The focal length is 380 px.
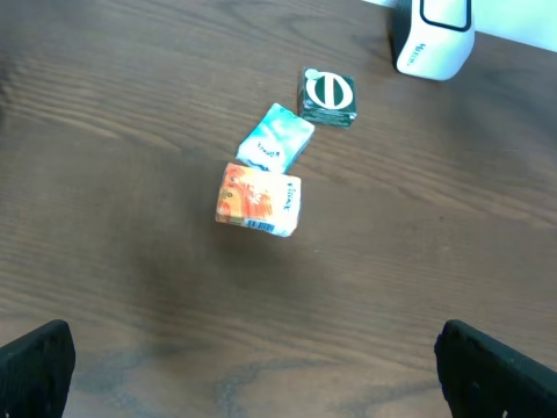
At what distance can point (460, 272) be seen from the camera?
39.8cm

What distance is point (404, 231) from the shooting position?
40.3 cm

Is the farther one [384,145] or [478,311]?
[384,145]

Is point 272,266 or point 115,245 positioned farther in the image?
point 272,266

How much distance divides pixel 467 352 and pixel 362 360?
0.27m

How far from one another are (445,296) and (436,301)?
0.01 m

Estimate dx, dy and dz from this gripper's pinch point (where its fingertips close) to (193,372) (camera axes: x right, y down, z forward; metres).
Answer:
(-0.060, 0.094, 0.196)

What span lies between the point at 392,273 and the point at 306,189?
0.12 metres

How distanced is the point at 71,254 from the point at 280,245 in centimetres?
18.4

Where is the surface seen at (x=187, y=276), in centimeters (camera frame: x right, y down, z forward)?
(-8.0, 5.9, 32.3)

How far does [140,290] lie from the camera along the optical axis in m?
0.31

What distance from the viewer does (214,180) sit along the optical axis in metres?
0.37

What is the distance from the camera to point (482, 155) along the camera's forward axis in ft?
1.60

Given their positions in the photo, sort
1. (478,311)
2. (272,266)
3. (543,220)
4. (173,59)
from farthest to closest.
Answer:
1. (543,220)
2. (173,59)
3. (478,311)
4. (272,266)

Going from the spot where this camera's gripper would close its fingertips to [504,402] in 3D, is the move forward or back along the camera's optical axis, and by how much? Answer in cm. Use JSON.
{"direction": "back", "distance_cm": 2.5}

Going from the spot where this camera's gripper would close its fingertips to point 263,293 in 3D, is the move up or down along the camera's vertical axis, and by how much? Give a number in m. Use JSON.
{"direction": "down", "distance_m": 0.041}

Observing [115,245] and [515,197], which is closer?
[115,245]

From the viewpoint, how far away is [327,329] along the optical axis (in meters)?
0.34

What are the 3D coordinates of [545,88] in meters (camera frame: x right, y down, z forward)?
(0.400, -0.180, 0.588)

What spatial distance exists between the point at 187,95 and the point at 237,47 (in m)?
0.11

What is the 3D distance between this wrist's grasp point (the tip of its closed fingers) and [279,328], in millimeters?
239

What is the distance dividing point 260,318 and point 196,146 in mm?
184

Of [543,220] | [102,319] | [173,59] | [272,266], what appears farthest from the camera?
[543,220]

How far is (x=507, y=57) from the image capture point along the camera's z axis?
0.60 m

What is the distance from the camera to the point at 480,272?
405 mm

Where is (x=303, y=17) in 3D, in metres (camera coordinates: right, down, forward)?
(0.034, -0.267, 0.529)

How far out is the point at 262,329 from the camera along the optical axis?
0.32 metres
